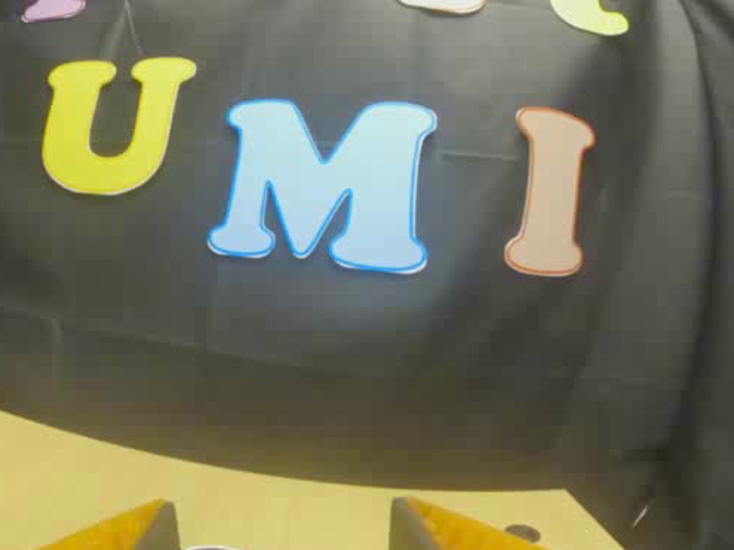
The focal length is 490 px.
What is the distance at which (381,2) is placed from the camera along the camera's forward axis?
77.0 centimetres

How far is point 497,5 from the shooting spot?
30.34 inches

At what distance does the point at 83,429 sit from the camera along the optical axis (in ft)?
2.340

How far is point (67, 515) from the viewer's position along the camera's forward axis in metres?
0.396

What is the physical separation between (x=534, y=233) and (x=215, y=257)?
511 millimetres

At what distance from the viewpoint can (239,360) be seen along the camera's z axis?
2.385 feet

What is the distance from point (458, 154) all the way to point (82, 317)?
2.350ft

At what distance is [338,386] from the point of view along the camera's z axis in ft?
2.387

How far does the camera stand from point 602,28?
773 millimetres

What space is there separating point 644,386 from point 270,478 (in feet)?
2.177

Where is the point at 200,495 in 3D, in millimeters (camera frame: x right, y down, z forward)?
(-204, 325, 526)

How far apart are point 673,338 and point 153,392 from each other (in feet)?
3.072

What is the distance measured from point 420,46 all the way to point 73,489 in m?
0.947

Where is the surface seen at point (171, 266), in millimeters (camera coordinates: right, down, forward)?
(-318, -18, 733)

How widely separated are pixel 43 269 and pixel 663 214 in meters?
1.142

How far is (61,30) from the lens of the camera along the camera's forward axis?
75.5cm

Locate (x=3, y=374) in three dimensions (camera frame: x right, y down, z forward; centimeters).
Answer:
(-69.2, 22.0, 70.6)

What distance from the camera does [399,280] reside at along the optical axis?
0.734m
